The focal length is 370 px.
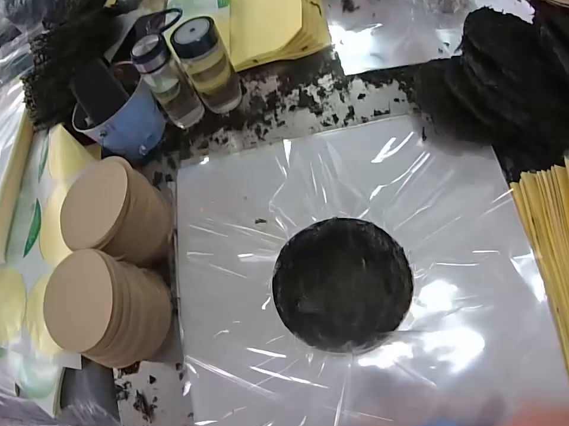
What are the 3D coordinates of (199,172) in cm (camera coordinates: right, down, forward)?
(-14.9, -7.1, 62.1)

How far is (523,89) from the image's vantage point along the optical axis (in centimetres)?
43.3

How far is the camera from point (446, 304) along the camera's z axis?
392mm

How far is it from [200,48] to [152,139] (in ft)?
0.696

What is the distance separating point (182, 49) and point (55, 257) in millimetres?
371

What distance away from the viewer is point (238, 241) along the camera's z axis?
0.544 metres

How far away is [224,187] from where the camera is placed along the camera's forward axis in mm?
591

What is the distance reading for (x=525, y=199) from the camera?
442mm

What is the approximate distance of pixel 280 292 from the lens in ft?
1.458

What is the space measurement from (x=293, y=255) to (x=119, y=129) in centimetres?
37.2

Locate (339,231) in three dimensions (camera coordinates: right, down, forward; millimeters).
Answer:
(71, 24, 465)

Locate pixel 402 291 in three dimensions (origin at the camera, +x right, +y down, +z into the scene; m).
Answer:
(0.142, 0.096, 0.419)

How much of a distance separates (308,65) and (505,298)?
0.549m

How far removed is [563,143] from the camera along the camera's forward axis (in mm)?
473

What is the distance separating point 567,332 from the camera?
368 mm

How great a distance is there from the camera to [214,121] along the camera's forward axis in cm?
66.3
